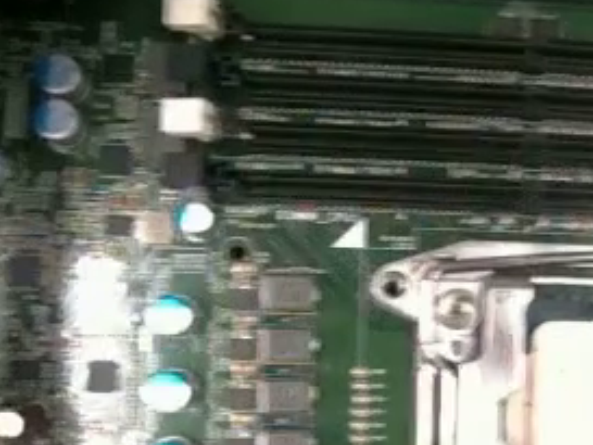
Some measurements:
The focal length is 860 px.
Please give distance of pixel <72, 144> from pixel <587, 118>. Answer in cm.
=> 10.8cm.
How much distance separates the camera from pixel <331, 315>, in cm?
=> 18.1cm.
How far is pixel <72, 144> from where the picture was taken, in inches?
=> 7.3in.
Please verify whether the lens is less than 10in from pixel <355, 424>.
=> Yes.
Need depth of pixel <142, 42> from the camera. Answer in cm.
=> 19.2cm.
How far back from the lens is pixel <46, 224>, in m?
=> 0.186m.
